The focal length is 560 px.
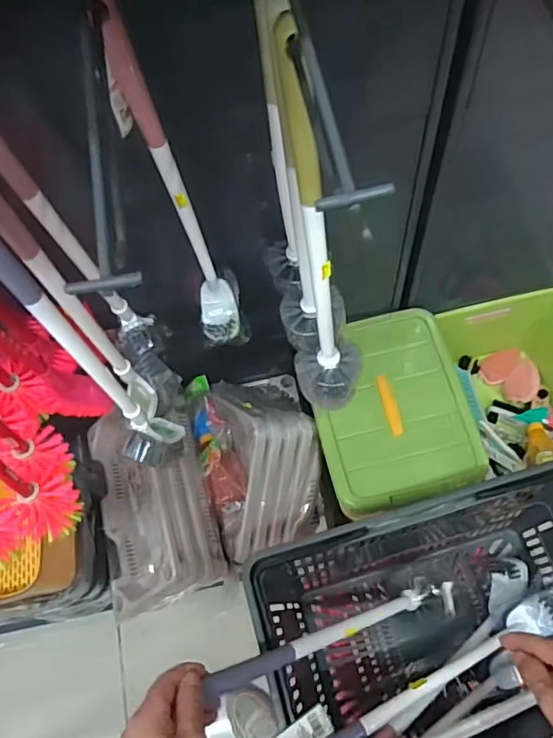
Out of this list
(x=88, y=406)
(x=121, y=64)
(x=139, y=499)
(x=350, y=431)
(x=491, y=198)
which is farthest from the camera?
(x=491, y=198)

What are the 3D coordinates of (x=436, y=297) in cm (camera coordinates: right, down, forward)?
(40.4, -18.0, 140.9)

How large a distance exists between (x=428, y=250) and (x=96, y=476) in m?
0.946

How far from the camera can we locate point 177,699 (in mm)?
479

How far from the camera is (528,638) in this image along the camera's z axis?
1.713 ft

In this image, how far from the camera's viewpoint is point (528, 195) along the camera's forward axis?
1.319 m

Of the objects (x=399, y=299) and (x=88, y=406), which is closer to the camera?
(x=88, y=406)

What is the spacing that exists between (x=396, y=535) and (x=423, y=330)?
0.402 meters

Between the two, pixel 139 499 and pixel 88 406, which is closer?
pixel 88 406

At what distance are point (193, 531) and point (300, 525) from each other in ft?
0.720

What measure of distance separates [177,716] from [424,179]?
28.22 inches

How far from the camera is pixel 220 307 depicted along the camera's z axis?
2.755ft

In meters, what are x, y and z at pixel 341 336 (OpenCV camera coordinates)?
(0.088, -0.043, 0.751)

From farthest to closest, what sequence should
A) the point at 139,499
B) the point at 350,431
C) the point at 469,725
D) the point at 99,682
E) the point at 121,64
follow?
the point at 99,682, the point at 139,499, the point at 350,431, the point at 469,725, the point at 121,64

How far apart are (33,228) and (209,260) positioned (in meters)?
0.240

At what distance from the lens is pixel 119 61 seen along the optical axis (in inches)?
19.31

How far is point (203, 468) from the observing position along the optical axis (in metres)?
1.092

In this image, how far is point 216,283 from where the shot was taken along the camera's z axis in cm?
81.9

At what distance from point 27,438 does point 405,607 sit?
0.572 metres

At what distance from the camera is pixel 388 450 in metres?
0.988

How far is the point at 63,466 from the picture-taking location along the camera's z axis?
0.758 meters

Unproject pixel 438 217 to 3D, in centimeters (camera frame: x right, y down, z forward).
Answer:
(39.2, -36.5, 136.3)
